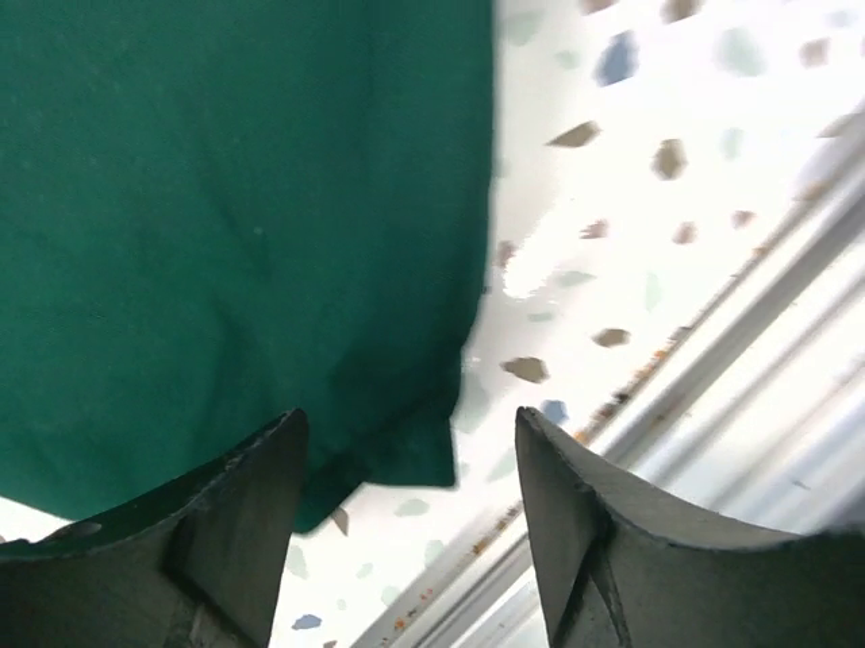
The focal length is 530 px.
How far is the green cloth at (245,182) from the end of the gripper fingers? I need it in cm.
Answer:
8.5 centimeters.
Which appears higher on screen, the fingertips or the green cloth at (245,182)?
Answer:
The green cloth at (245,182).
